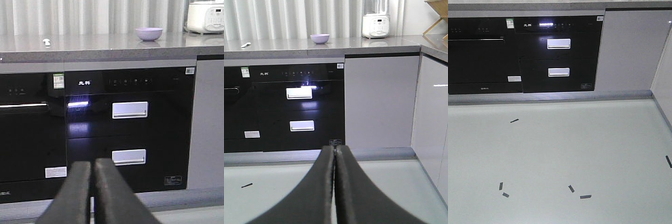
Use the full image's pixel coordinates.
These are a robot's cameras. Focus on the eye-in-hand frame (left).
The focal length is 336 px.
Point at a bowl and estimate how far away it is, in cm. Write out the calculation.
Pixel: (150, 33)
Opposite edges: (137, 34), (161, 34)
Size in pixels = 161 − 137 = 24 px
Physical size ≈ 11.2 cm
Distance from the camera = focal length × physical size / size in pixels = 336 × 11.2 / 24 = 156.8 cm
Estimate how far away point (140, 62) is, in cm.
144.7
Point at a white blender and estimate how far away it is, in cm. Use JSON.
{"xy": [208, 0], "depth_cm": 192.0}
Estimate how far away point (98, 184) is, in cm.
10.3
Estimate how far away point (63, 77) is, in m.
1.422
